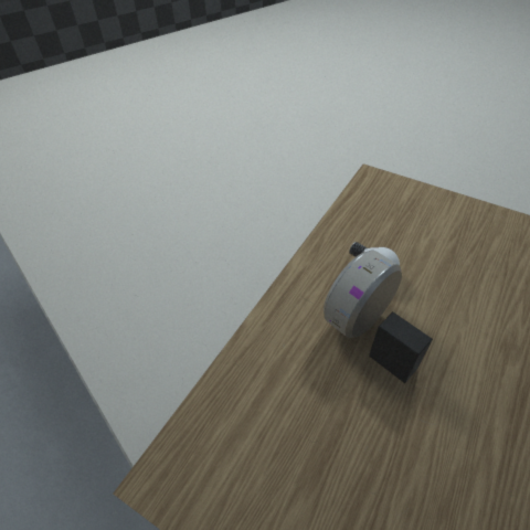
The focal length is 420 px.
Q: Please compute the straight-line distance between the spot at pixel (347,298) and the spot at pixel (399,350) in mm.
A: Around 64 mm.
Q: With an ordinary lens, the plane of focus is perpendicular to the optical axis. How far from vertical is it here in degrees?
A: Around 48°.
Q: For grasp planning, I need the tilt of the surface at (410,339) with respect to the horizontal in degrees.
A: Around 1°.
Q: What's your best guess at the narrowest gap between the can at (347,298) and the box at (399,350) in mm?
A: Around 18 mm.
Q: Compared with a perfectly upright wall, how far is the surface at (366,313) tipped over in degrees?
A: Around 1°.
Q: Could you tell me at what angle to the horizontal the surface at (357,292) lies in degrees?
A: Around 38°.
